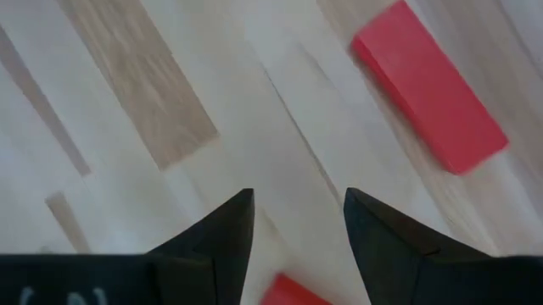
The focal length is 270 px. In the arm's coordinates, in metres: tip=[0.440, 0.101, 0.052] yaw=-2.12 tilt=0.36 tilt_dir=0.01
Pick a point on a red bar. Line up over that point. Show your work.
Red bar: at (430, 86)
Where the gripper would land: (310, 180)
Offset right in the image ≈ 0.061 m
Offset up in the image ≈ 0.051 m
Image right, in the arm's axes = (cos(yaw), sin(yaw)) = (cos(-2.12), sin(-2.12)) = (-0.522, -0.853)
Image up, in the arm's axes = (-sin(yaw), cos(yaw)) = (0.853, -0.522)
Move = offset right · image right + offset up · image up = 0.061 · (-0.522, -0.853) + 0.051 · (0.853, -0.522) = (0.012, -0.079) m
Target = tip + move = (0.440, 0.101) + (0.012, -0.079) = (0.452, 0.022) m
Length of the move = √(0.012² + (-0.079)²) = 0.080 m
Lined up to begin with (within 0.02 m)? 0.080 ≥ 0.02, so no
